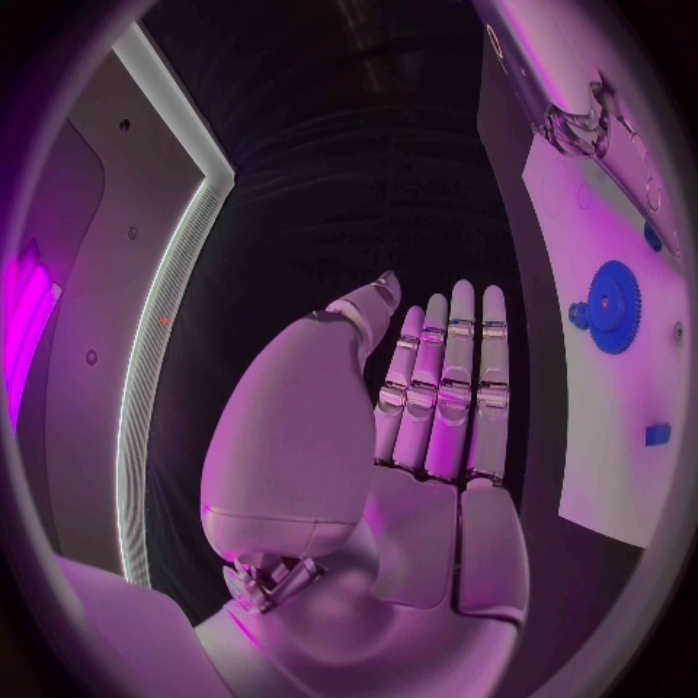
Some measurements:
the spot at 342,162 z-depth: 83.6 cm.
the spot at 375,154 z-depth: 78.1 cm.
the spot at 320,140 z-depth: 94.7 cm.
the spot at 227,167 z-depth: 122.4 cm.
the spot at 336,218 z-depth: 75.5 cm.
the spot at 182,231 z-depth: 96.8 cm.
